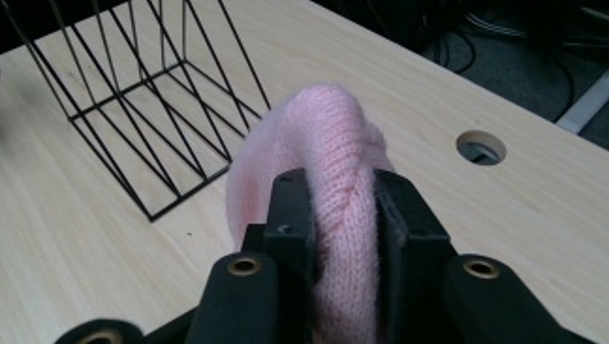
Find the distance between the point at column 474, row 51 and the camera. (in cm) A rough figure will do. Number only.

170

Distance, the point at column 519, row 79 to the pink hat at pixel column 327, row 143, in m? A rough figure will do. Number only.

1.73

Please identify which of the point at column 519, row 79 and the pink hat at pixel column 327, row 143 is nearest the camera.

pink hat at pixel column 327, row 143

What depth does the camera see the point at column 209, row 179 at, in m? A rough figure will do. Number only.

0.40

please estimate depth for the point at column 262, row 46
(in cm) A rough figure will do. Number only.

55

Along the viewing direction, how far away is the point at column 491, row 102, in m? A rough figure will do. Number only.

0.47

